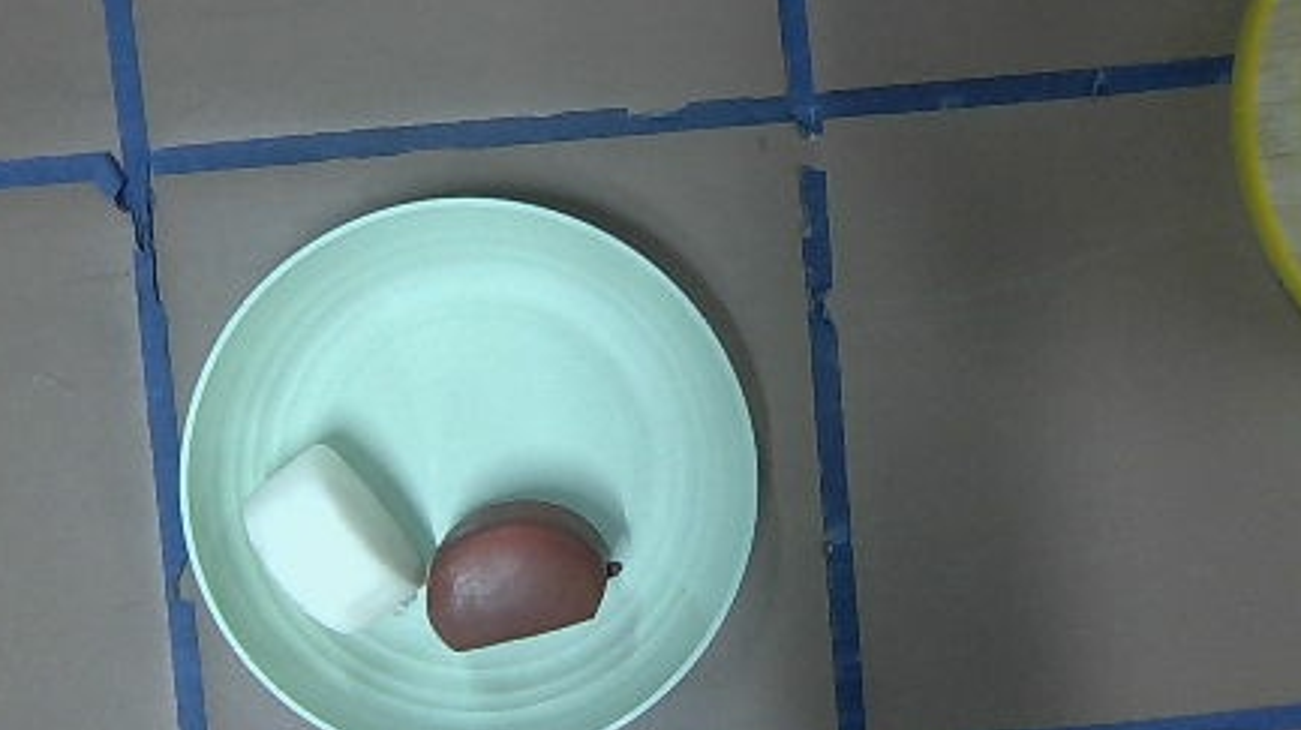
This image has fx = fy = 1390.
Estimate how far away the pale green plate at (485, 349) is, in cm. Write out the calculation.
Physical size ~ 20.0 cm
Edge pixels: (184, 483), (755, 483)
Size in the image = 755 - 184 = 571 px
Depth = focal length * physical size / size in the image = 1390 * 20.0 / 571 = 48.7 cm
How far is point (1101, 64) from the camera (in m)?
0.50
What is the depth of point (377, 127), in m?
0.51
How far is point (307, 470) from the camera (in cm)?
49.1
